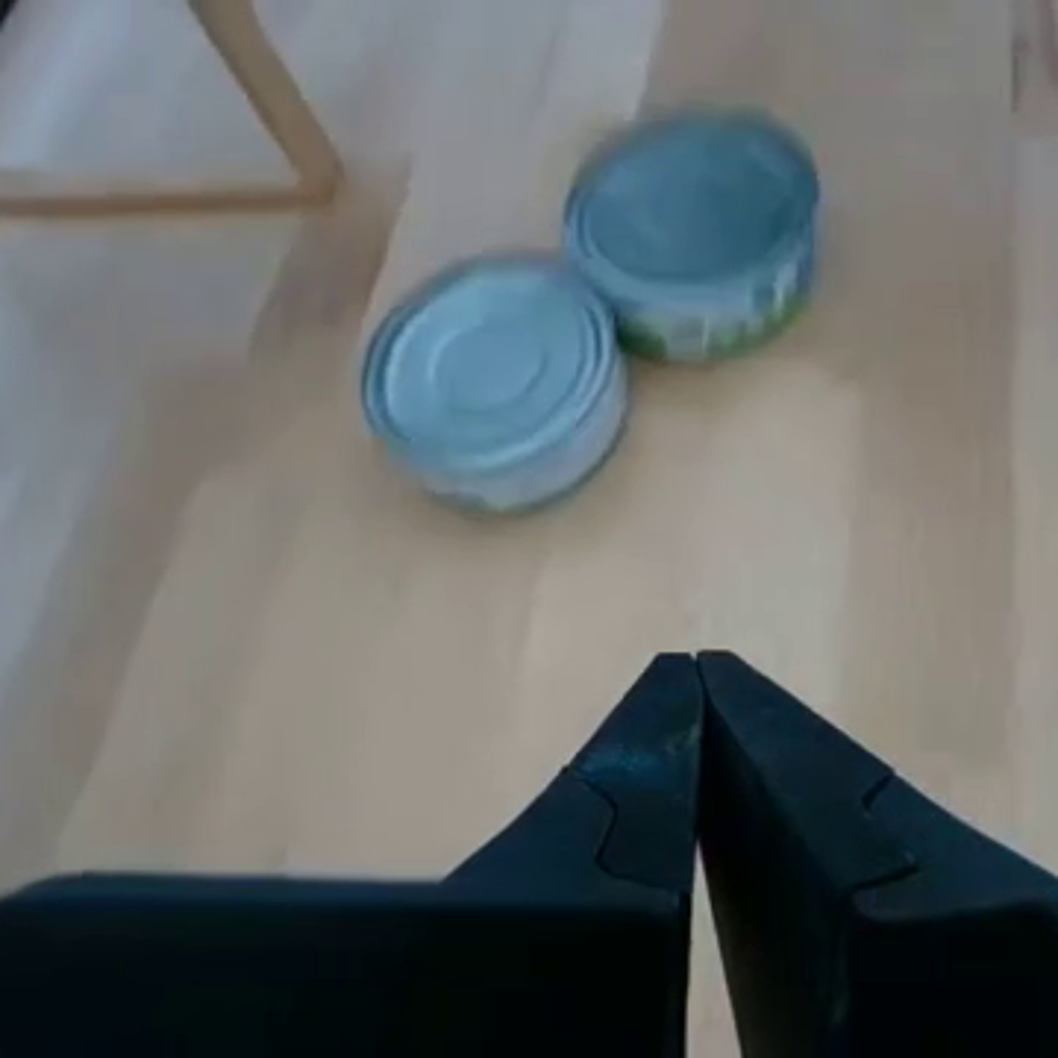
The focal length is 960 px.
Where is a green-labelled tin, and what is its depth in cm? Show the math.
Pixel: (689, 216)
Endpoints: (565, 235), (815, 235)
Span in the image = 815 - 565 = 250 px
Physical span ≈ 8.2 cm
Distance = focal length · physical span / span in the image = 960 · 8.2 / 250 = 31.5 cm
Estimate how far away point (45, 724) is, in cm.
31.9
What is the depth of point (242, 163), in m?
0.425
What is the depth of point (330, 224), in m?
0.396
